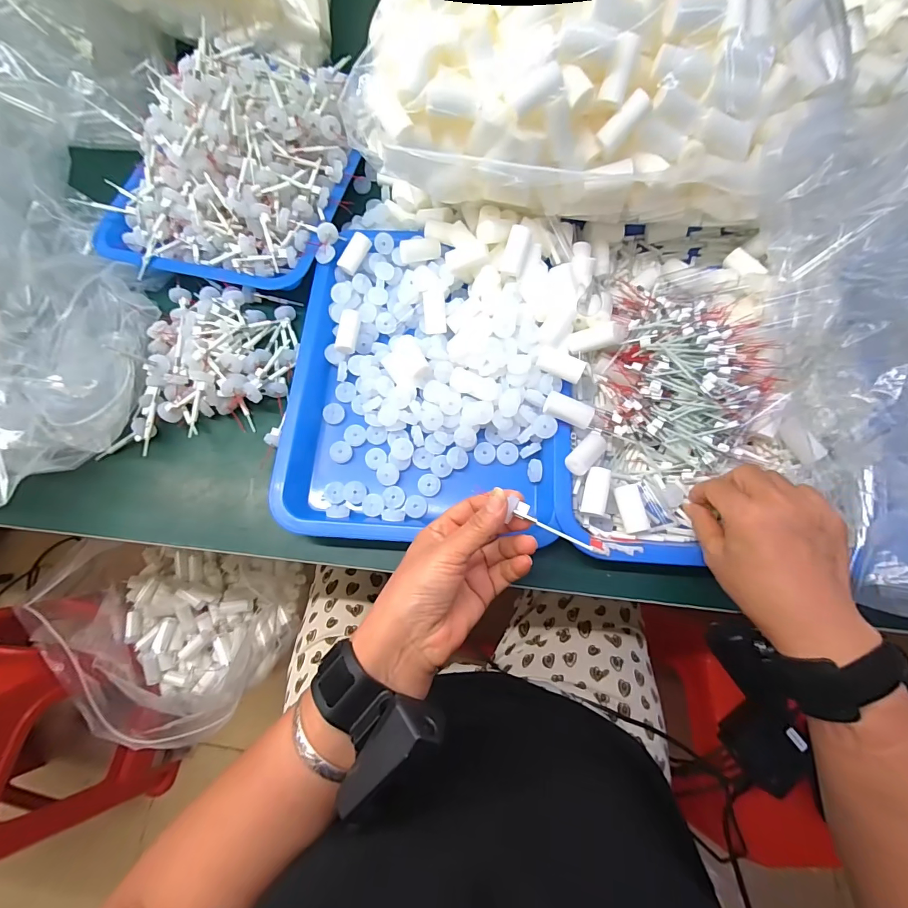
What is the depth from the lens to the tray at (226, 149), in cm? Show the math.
Edges: (286, 58), (194, 277)
Actual span parallel to the image plane ≈ 25.1 cm
Apparent span = √((286 − 194)² + (277 − 58)²) = 238 px
Focal length ≈ 410 px
Depth = focal length × actual span ÷ apparent span = 410 × 25.1 ÷ 238 = 43.2 cm
